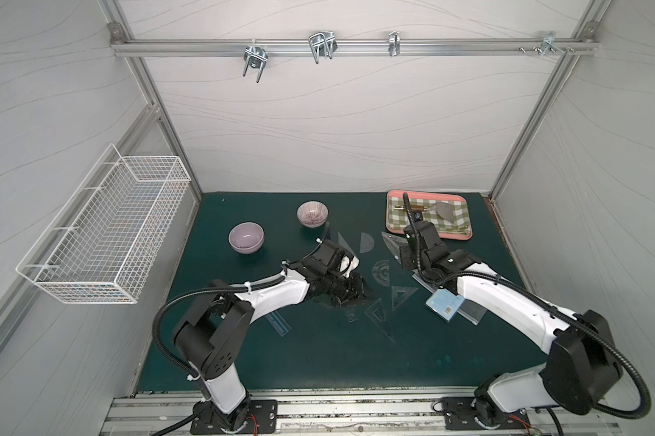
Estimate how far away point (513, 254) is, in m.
1.096
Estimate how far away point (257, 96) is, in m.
0.949
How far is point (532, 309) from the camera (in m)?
0.494
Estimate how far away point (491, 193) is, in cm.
126.3
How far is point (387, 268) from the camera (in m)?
1.033
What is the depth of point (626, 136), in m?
0.722
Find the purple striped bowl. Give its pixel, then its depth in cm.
(312, 214), 115.5 cm
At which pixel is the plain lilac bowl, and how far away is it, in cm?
(245, 237), 107.3 cm
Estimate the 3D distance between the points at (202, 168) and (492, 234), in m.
1.101
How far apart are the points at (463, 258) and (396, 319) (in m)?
0.378
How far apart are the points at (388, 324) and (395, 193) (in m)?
0.544
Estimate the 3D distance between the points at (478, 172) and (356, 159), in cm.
48.2
